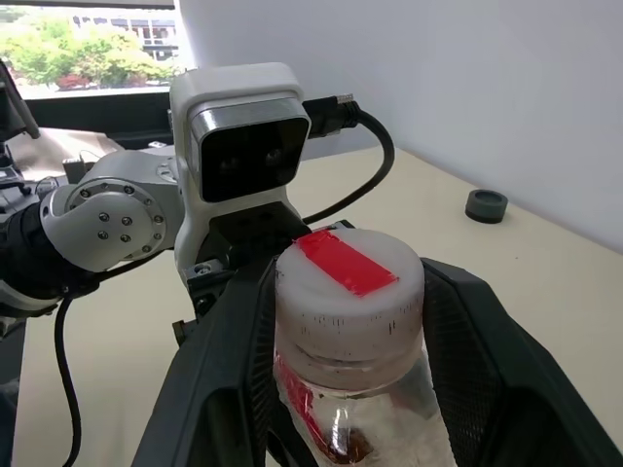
The camera is separated from the white cap seen at (347, 283) by 8.8 cm.
The camera's distance to pixel (24, 419) comes out to 33.2 cm.
Pixel (247, 126) lies at roughly 12.8 cm from the camera.
The scene depth at pixel (130, 438) is 31.7 cm.
The real-world distance between pixel (247, 126) and the white cap seen at (347, 283) is approximately 6.9 cm.
Along the camera's viewing axis, pixel (327, 242) is 10.3 cm out.
